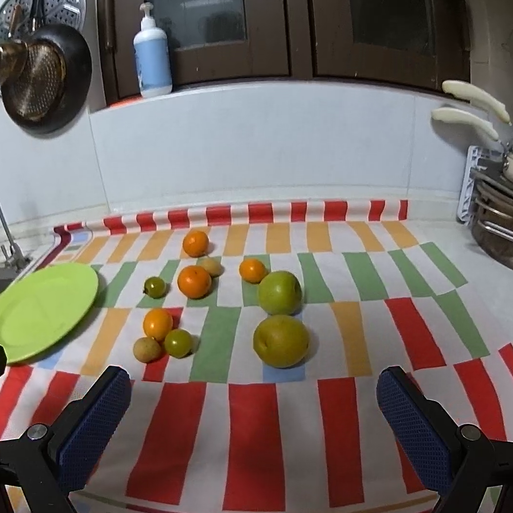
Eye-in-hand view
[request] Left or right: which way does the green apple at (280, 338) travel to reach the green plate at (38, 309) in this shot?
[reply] left
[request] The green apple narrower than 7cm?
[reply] yes
